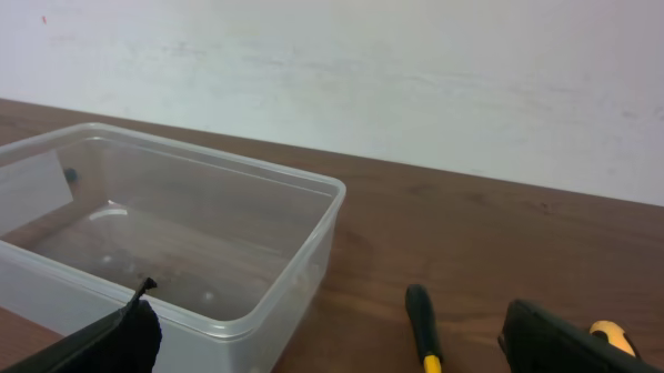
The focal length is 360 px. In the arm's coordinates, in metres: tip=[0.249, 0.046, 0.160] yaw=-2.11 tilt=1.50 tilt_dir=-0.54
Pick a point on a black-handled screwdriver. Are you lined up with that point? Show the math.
Black-handled screwdriver: at (423, 333)
Spot straight below the gripper: below the picture
Offset right in the picture: about 0.085 m
Offset up in the picture: about 0.138 m
Picture right, in the arm's axes = (cos(yaw), sin(yaw)) = (cos(-2.11), sin(-2.11)) = (-0.513, -0.858)
Picture up, in the arm's axes = (-sin(yaw), cos(yaw)) = (0.858, -0.513)
Move = offset right * picture right + offset up * picture up = 0.085 * (-0.513, -0.858) + 0.138 * (0.858, -0.513) = (0.075, -0.144) m
Goal = tip + move = (0.249, 0.046) + (0.075, -0.144) = (0.324, -0.098) m
Length of the move = sqrt(0.075^2 + (-0.144)^2) = 0.162 m
Lined up (within 0.02 m)? 0.162 >= 0.02, so no
